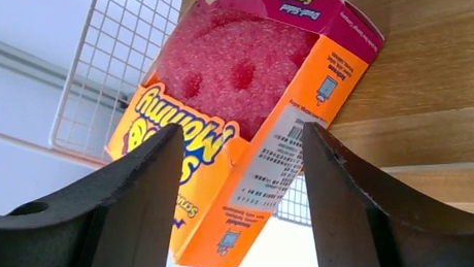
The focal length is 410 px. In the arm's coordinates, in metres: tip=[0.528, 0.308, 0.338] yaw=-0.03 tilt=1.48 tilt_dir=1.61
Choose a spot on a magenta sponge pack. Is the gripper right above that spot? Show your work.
Magenta sponge pack: pixel (251, 103)
Where the gripper would land: (276, 150)
Offset right in the image ≈ -0.006 m
Offset up in the image ≈ 0.020 m
Image right, in the arm's axes = (cos(yaw), sin(yaw)) = (cos(-0.03), sin(-0.03)) = (1.000, -0.030)
Image up, in the arm's axes = (-sin(yaw), cos(yaw)) = (0.030, 1.000)
Move = offset right · image right + offset up · image up = -0.006 · (1.000, -0.030) + 0.020 · (0.030, 1.000) = (-0.005, 0.020) m
New position = tip + move = (0.528, 0.308) + (-0.005, 0.020) = (0.523, 0.328) m
Distance to move = √((-0.005)² + 0.020²) = 0.021 m
Lined up (within 0.02 m)? 0.021 ≥ 0.02, so no
